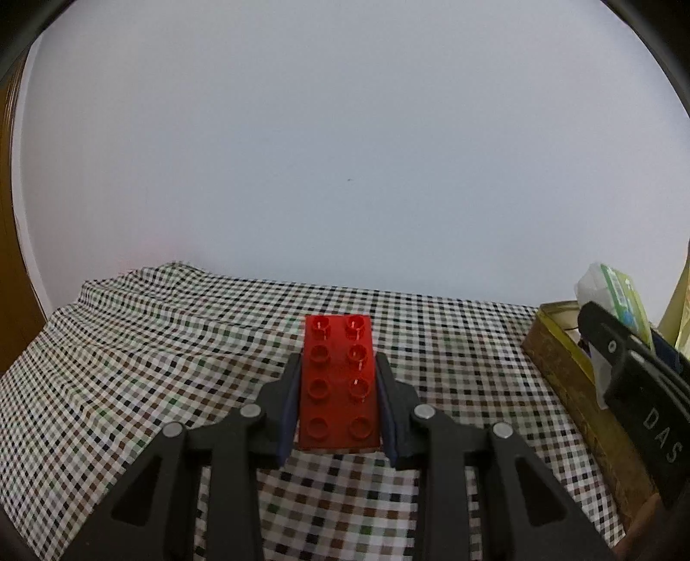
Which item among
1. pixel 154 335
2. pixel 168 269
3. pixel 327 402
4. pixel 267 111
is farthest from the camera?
pixel 168 269

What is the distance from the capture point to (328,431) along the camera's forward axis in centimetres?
8.4

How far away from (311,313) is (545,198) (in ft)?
1.094

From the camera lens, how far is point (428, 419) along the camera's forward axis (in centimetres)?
7.2

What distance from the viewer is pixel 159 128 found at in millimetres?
267

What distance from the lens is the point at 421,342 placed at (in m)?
0.242

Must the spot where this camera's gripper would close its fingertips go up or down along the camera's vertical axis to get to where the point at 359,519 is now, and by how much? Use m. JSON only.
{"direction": "down", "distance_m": 0.089}

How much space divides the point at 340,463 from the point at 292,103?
0.349 meters

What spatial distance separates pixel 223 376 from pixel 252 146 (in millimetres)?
265

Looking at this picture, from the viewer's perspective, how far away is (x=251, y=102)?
0.249m

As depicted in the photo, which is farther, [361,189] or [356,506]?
[361,189]

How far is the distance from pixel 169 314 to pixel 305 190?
21.4cm

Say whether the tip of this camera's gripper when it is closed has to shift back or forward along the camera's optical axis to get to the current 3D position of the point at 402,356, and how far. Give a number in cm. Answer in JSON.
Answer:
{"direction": "forward", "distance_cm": 9.5}

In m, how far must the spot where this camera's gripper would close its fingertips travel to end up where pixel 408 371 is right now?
0.104

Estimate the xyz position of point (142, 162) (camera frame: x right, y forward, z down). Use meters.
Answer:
(-0.309, 0.296, -0.210)

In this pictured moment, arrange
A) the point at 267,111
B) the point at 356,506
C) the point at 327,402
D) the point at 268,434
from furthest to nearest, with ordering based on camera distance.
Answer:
the point at 267,111 → the point at 356,506 → the point at 327,402 → the point at 268,434

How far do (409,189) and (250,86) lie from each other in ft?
0.780

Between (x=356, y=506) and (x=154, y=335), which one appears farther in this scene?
(x=154, y=335)

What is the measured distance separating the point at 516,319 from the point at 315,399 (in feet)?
1.004

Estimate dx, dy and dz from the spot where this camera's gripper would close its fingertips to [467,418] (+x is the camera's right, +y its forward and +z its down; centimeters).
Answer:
(9.9, 3.4, 5.9)

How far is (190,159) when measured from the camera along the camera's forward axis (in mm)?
291

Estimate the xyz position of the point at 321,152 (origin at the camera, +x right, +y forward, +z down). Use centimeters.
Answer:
(-1.7, 27.4, -16.5)

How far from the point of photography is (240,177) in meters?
0.300

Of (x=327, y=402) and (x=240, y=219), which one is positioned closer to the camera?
(x=327, y=402)

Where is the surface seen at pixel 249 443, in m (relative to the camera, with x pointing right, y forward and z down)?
(-0.026, 0.066, 0.044)

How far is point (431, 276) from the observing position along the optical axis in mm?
326

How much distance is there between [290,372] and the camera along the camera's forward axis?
0.099m
